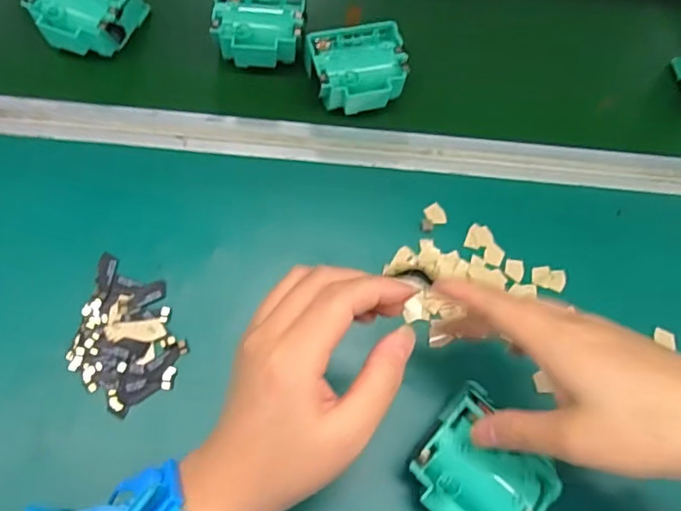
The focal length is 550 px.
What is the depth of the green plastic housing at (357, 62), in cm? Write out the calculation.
Edge pixels: (305, 66), (409, 66)
True size ≈ 8.5 cm
Size in the image = 409 − 305 = 104 px
Depth = focal length × true size / size in the image = 550 × 8.5 / 104 = 45.0 cm
